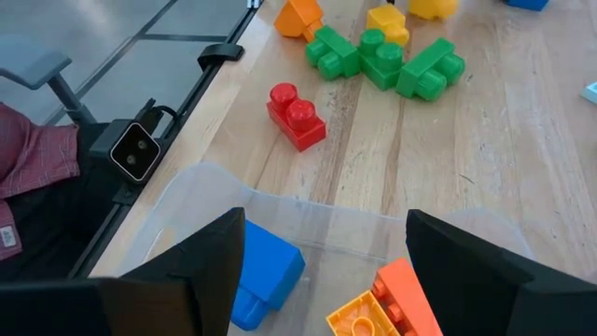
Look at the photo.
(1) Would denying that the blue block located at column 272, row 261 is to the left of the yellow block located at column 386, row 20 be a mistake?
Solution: Yes.
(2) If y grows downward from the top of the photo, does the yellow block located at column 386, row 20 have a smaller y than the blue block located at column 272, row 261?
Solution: Yes.
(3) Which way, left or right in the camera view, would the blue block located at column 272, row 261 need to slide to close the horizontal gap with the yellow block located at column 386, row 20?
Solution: Right.
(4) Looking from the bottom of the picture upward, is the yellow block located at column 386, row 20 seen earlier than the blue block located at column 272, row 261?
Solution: No.
